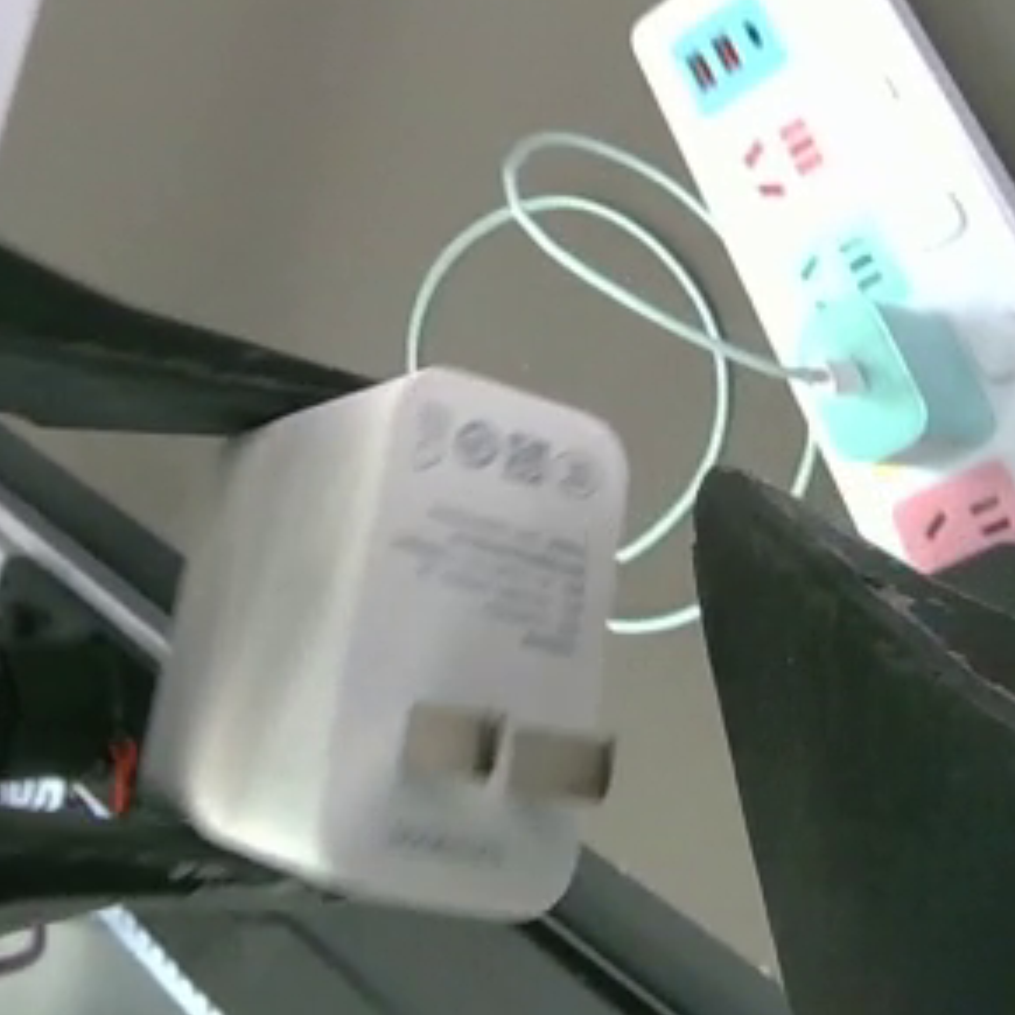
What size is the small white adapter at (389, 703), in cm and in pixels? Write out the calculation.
Actual size ≈ 5.4 cm
Endpoints: (346, 891), (466, 376)
Size in pixels = √((466 - 346)² + (891 - 376)²) = 529 px
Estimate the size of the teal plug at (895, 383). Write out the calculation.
Actual size ≈ 4.2 cm
Endpoints: (871, 302), (919, 460)
Size in pixels = √((919 - 871)² + (460 - 302)²) = 165 px
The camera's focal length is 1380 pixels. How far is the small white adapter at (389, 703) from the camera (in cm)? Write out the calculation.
Distance = focal length × actual size / size in pixels = 1380 × 5.4 / 529 = 14.1 cm
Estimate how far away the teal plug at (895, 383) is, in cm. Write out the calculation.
Distance = focal length × actual size / size in pixels = 1380 × 4.2 / 165 = 35.1 cm
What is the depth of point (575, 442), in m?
0.15
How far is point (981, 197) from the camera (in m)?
0.38
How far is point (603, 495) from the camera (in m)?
0.15
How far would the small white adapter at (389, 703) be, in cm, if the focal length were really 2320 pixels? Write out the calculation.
Distance = focal length × actual size / size in pixels = 2320 × 5.4 / 529 = 23.7 cm
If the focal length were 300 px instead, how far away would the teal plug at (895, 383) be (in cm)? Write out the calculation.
Distance = focal length × actual size / size in pixels = 300 × 4.2 / 165 = 7.6 cm
